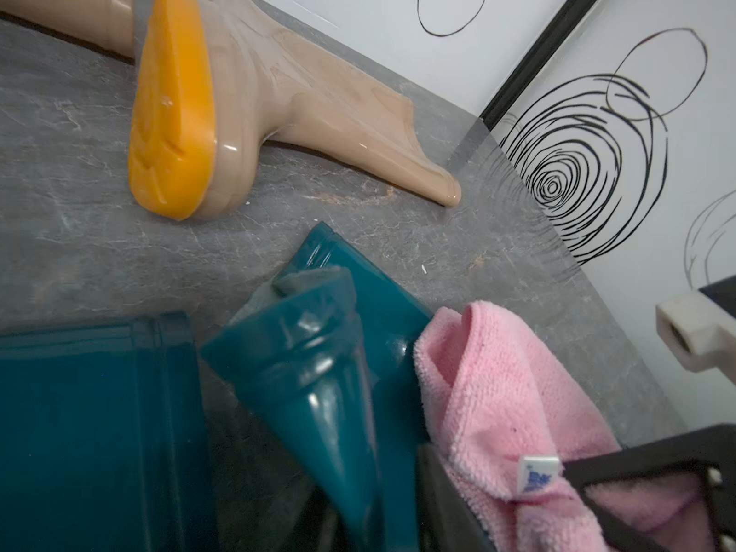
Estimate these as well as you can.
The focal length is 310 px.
[request] Is the spot at (67, 439) located more distant from the camera compared to the spot at (411, 343)? Reply YES or NO.
[reply] NO
[request] Range to the spot at (100, 280) in mm?
[reply] 144 millimetres
[request] Determine whether the spot at (594, 510) or the spot at (532, 225) is closer to the camera.
[reply] The spot at (594, 510)
[request] From this vantage point, how far off is the spot at (418, 241) in mm?
[reply] 282 millimetres
[request] Guess how far the spot at (491, 487) is from the lens. I need it in mm.
[reply] 118 millimetres
[request] In the actual world, the spot at (100, 280) is how far from the spot at (532, 225) in mm?
[reply] 483 millimetres
